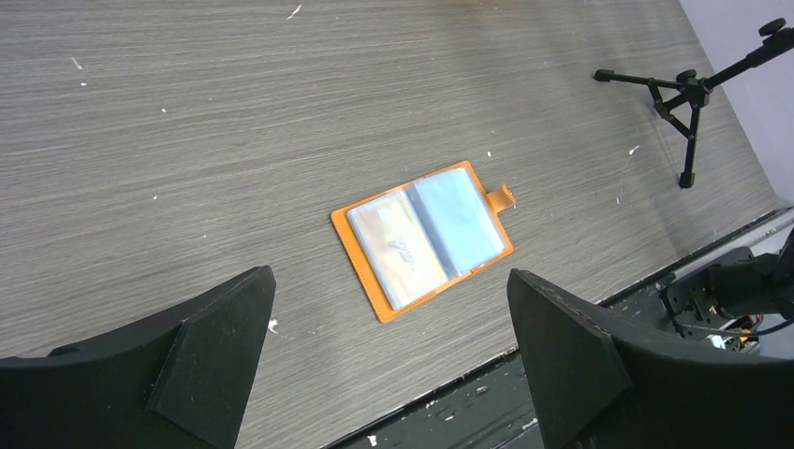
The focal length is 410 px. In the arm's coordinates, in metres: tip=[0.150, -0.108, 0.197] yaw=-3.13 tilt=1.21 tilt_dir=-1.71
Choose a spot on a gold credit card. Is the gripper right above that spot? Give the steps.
Gold credit card: at (384, 222)
Where the gripper would land: (302, 316)
Offset right in the image: about 0.064 m
Offset up in the image: about 0.084 m
Image right, in the arm's axes = (cos(yaw), sin(yaw)) = (cos(-3.13), sin(-3.13)) = (-1.000, -0.012)
Image up, in the arm's axes = (-sin(yaw), cos(yaw)) = (0.012, -1.000)
Move = offset right * image right + offset up * image up = 0.064 * (-1.000, -0.012) + 0.084 * (0.012, -1.000) = (-0.063, -0.085) m
Goal = tip + move = (0.150, -0.108) + (-0.063, -0.085) = (0.087, -0.193) m
Length of the move = sqrt((-0.063)^2 + (-0.085)^2) = 0.106 m
Lined up (within 0.02 m)? 0.106 >= 0.02, so no
